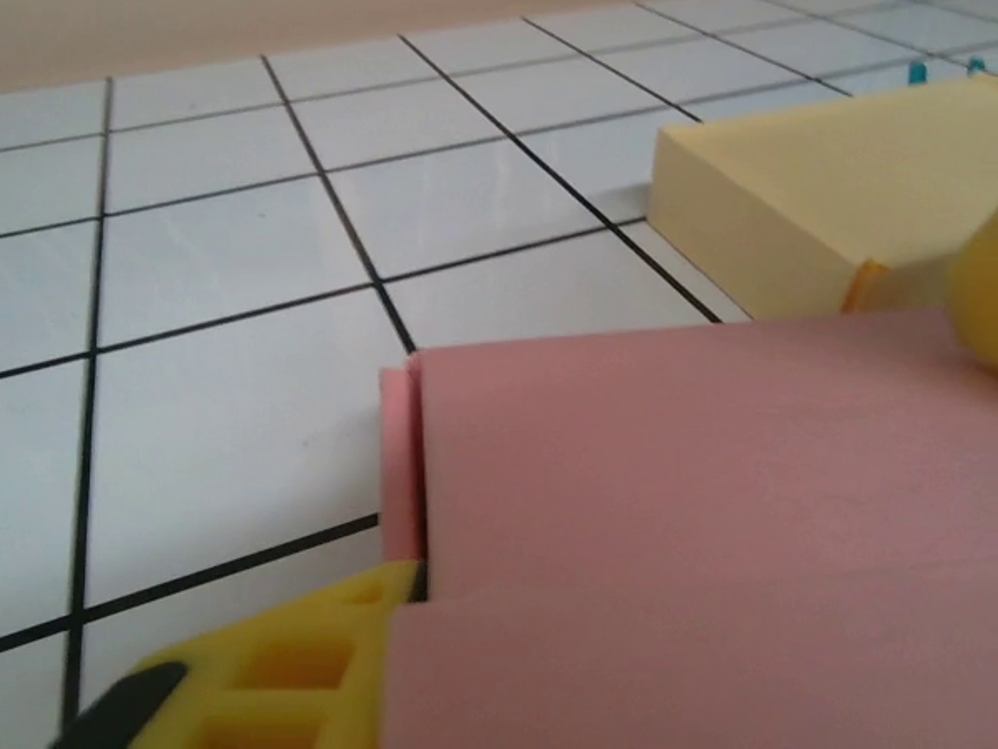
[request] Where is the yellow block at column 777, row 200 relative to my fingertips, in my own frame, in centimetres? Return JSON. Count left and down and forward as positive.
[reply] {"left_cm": -9.4, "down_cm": -2.5, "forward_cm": 13.3}
